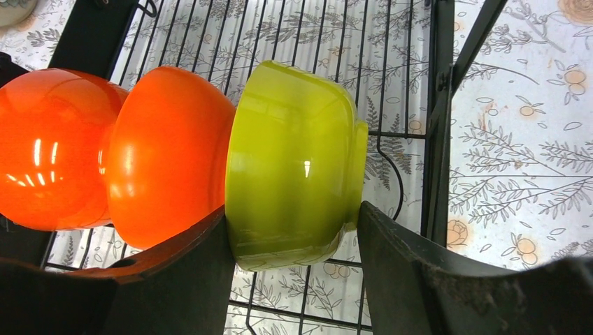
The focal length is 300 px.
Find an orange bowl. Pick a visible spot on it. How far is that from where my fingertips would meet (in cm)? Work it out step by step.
Where the fingertips would meet: at (297, 208), depth ≈ 14.9 cm
Orange bowl: at (60, 104), depth ≈ 16.6 cm
Ahead = object depth - fingertip depth = 16.6 - 14.9 = 1.7 cm
Right of the fingertips ≈ -13.2 cm
Down from the fingertips ≈ -5.5 cm
Straight-line distance = √(ahead² + right² + down²) = √(1.7² + (-13.2)² + (-5.5)²) = 14.4 cm
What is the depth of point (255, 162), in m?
0.115
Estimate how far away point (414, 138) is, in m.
0.229
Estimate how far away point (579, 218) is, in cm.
19.4
